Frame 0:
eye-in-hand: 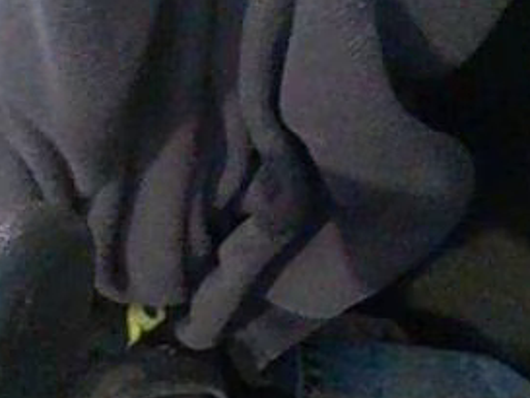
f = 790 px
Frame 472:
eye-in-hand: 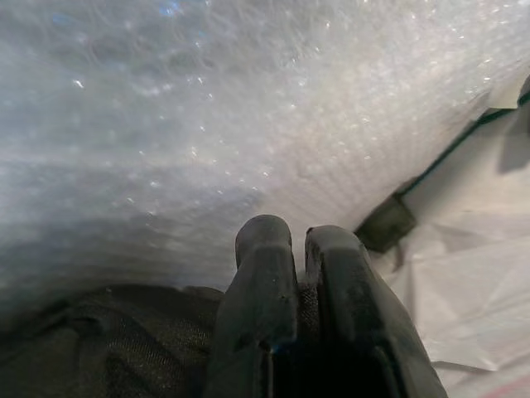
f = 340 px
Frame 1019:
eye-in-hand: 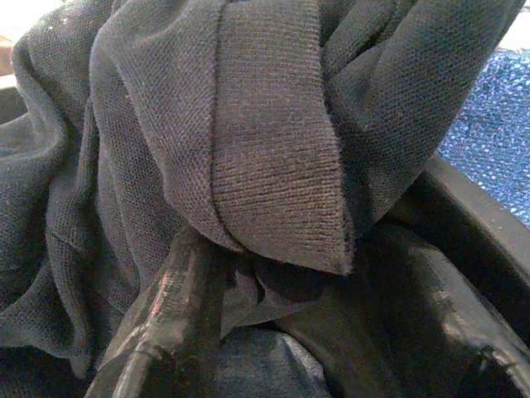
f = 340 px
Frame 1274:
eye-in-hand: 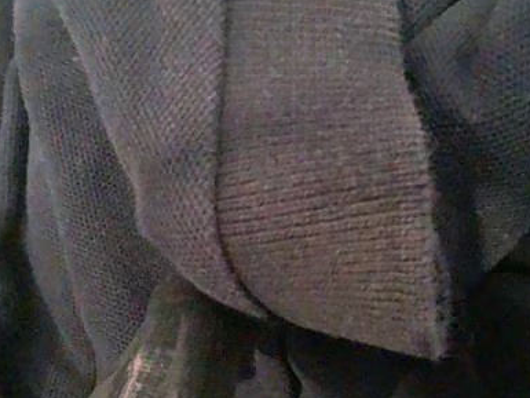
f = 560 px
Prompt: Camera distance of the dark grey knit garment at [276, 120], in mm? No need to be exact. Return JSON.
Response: {"result_mm": 64}

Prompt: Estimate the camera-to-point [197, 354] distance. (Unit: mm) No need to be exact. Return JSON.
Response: {"result_mm": 68}

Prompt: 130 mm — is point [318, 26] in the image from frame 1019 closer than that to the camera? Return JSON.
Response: {"result": true}

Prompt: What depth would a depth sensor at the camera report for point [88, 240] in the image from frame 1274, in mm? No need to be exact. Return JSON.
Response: {"result_mm": 93}

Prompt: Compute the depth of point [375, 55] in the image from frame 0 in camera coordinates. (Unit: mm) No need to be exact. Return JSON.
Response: {"result_mm": 114}

